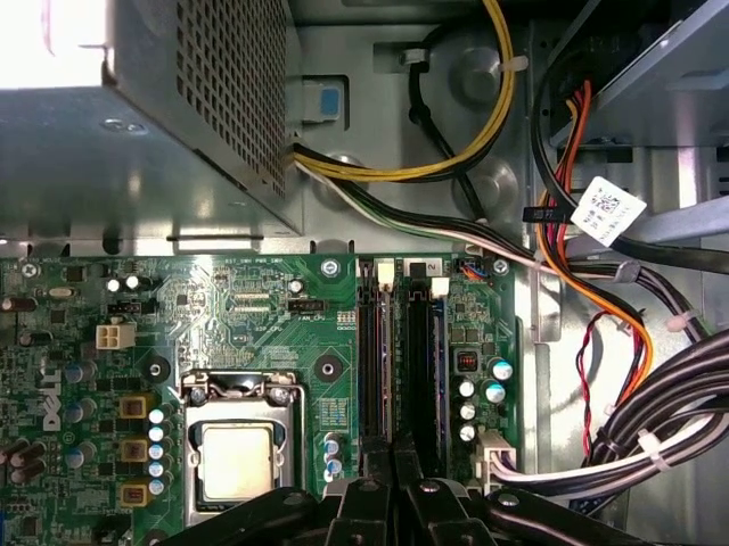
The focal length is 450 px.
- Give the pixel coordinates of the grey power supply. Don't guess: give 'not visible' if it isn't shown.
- (138, 126)
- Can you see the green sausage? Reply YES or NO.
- NO
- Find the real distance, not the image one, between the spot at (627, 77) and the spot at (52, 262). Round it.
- ~23 cm
